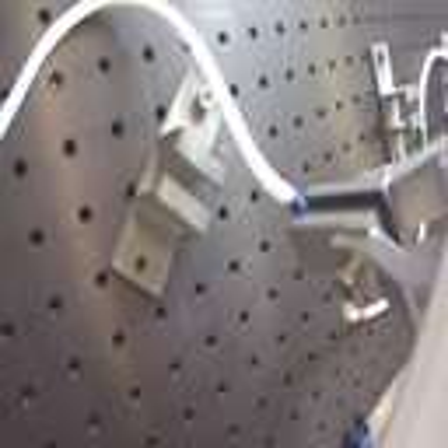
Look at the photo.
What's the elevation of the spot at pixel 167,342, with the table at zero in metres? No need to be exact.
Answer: 0.00 meters
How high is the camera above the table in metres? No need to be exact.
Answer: 0.17 meters
